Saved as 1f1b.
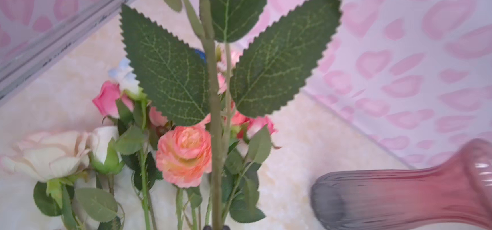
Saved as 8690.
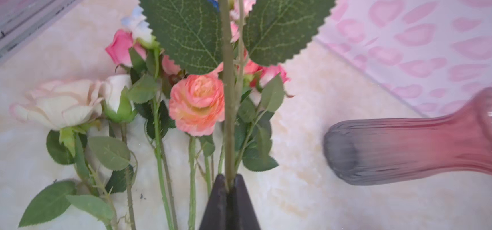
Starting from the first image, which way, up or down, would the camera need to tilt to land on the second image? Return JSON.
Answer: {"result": "down"}
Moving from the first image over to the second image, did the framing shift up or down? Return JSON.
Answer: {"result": "down"}
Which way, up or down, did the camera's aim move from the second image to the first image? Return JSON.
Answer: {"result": "up"}
